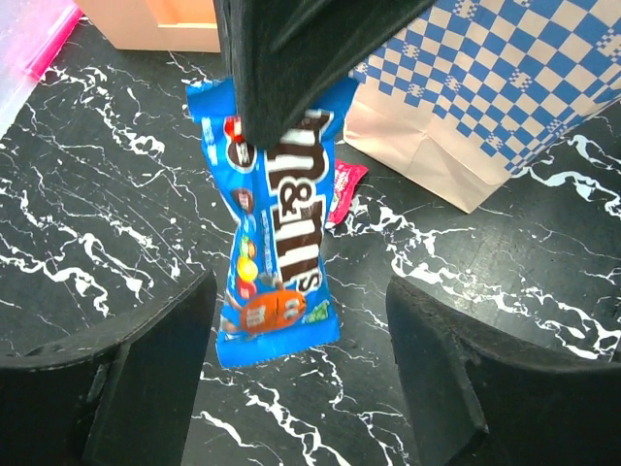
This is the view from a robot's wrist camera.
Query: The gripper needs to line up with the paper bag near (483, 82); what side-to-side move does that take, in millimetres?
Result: 114 millimetres right.
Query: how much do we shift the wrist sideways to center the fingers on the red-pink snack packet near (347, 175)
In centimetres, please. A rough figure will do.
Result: 5 centimetres right.
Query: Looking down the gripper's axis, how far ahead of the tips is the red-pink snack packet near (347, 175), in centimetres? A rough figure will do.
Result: About 22 centimetres.
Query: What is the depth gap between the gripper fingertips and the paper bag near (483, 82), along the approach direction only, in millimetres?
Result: About 145 millimetres.
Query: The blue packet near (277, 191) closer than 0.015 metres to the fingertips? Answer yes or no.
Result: No.
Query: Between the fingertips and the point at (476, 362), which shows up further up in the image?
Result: The fingertips.
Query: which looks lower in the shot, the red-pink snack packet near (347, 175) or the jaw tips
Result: The jaw tips.
